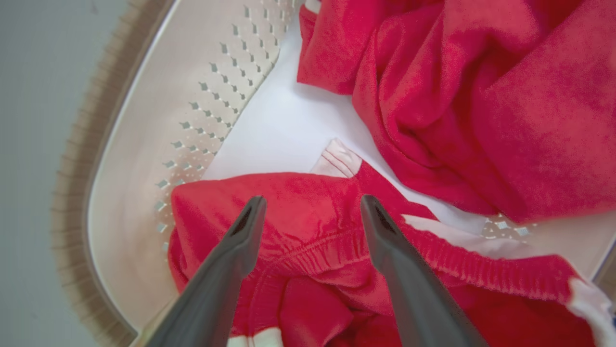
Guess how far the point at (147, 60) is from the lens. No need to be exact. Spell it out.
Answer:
nine centimetres
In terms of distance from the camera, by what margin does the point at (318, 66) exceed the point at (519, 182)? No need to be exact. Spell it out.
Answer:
three centimetres
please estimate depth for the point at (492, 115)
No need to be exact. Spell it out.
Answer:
ten centimetres
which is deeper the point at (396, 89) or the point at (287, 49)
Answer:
the point at (287, 49)
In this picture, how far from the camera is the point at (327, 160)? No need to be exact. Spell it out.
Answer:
nineteen centimetres
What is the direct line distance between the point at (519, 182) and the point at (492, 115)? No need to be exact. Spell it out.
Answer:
four centimetres
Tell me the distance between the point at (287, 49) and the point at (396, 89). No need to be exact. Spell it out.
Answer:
eleven centimetres
